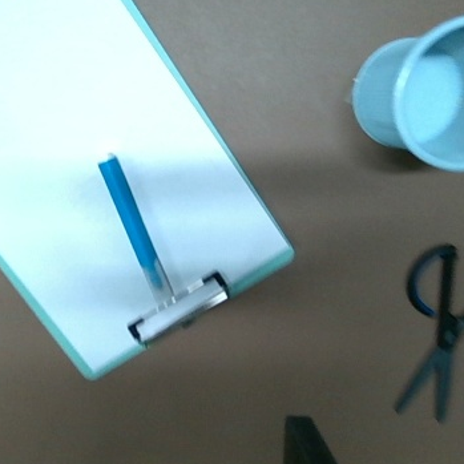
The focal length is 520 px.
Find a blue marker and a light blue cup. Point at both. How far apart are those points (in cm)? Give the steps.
Blue marker: at (111, 169), depth ≈ 41.2 cm
Light blue cup: at (459, 96), depth ≈ 38.7 cm
Difference in the image plane ≈ 27.2 cm
Depth difference = 41.2 − 38.7 = 2.5 cm
Straight-line distance = √(difference in the image plane² + depth difference²) = √(27.2² + 2.5²) = 27.3 cm
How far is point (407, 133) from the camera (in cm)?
31.4
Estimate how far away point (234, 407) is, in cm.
47.6
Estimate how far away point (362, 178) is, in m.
0.42
